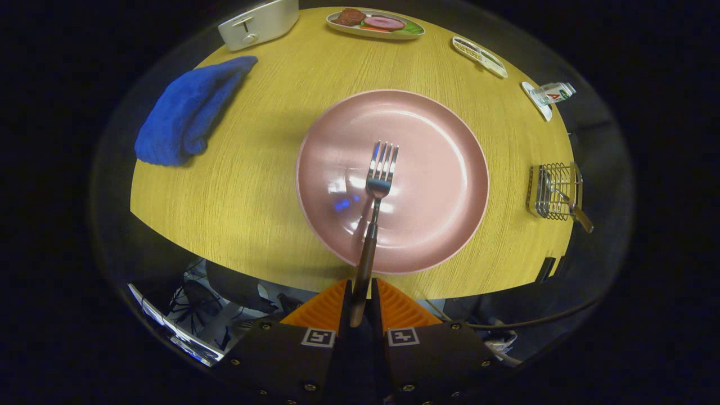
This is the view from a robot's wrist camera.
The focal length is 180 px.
The table seen at (x=252, y=186): more than 3 inches from the lens or not? (yes/no)
Answer:
yes
The plate seen at (x=439, y=169): more than 20 inches from the lens or not? (yes/no)
Answer:
no
The spot at pixel (x=448, y=98): more than 6 inches from the lens or not? (yes/no)
Answer:
yes
The spot at pixel (x=337, y=293): more than 9.9 inches from the lens or not? (yes/no)
Answer:
no
The spot at pixel (x=472, y=127): more than 20 inches from the lens or not? (yes/no)
Answer:
no
The spot at pixel (x=484, y=129): more than 4 inches from the lens or not? (yes/no)
Answer:
yes
distance camera the spot at pixel (x=278, y=147)
Answer:
6.8 inches
